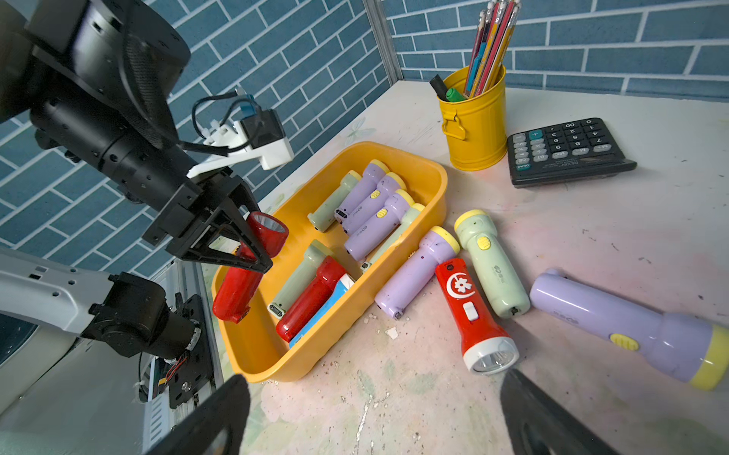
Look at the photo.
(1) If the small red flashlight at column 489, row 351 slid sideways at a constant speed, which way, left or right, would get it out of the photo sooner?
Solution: right
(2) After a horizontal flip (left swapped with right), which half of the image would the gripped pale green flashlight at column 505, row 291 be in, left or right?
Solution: left
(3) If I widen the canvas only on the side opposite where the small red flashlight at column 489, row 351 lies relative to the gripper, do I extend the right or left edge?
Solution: left
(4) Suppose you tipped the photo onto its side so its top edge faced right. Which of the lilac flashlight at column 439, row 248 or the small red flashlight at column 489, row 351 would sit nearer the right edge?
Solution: the lilac flashlight
